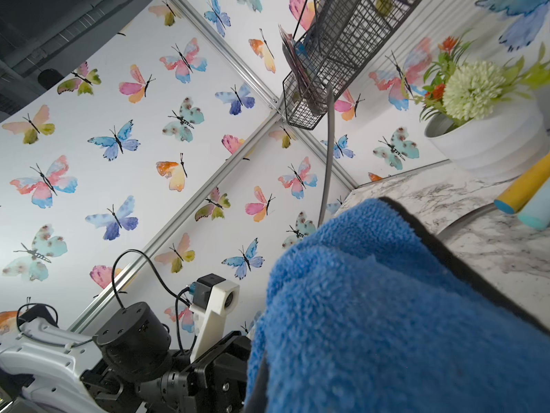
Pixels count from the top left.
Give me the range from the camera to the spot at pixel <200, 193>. 749 millimeters
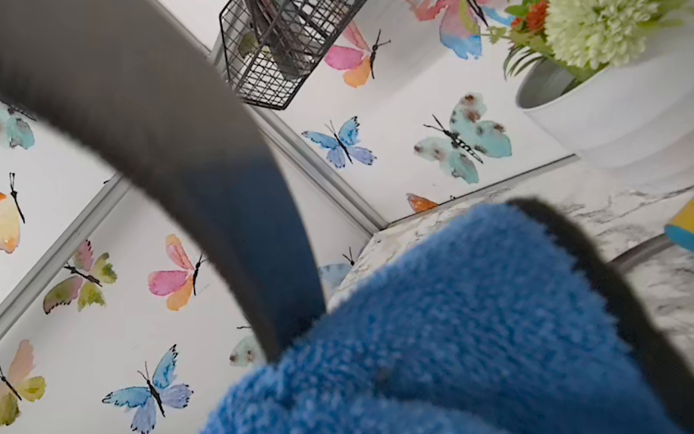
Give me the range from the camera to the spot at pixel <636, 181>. 451 millimeters
